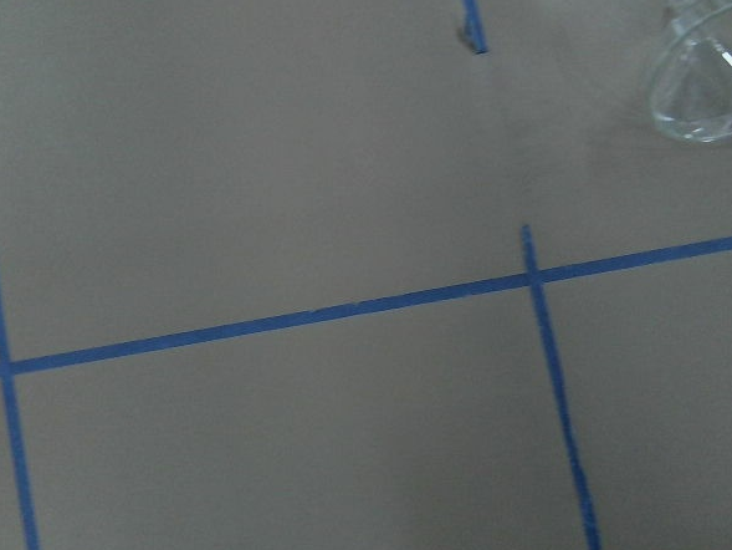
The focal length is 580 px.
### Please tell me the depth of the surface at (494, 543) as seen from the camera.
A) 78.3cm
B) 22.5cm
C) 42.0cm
C

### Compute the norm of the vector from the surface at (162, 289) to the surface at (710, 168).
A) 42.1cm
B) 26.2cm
A

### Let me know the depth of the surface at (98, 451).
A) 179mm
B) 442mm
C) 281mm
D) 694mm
B

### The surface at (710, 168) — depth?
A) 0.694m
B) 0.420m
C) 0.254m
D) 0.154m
B

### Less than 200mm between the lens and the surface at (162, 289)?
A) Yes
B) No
B

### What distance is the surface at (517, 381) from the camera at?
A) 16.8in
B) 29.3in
A

